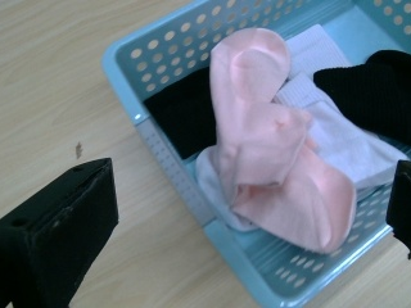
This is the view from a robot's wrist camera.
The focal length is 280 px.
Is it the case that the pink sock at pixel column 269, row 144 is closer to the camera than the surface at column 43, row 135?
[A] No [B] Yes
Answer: [B]
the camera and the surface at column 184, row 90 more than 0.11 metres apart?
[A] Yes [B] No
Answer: [A]
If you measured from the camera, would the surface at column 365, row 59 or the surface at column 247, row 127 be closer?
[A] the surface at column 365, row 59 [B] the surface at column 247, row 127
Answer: [B]
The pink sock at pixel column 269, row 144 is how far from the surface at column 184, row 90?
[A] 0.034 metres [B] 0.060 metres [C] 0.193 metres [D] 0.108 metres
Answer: [D]
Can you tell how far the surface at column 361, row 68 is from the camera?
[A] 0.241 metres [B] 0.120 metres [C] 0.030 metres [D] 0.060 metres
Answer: [A]
